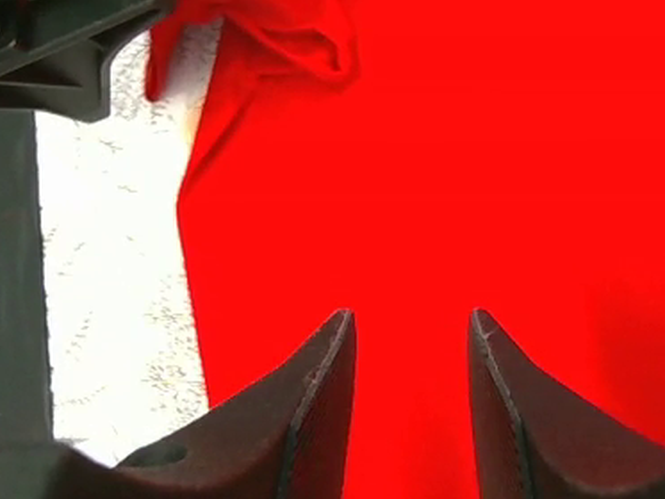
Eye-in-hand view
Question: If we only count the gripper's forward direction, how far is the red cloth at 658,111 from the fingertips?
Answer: approximately 4.5in

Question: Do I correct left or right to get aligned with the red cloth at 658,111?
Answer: right

